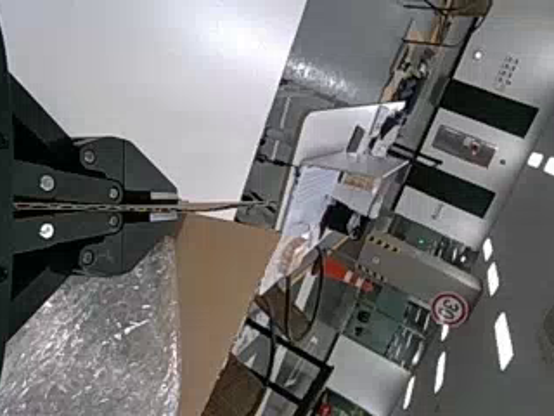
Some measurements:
The estimated width of the round sign is 0.4 metres.
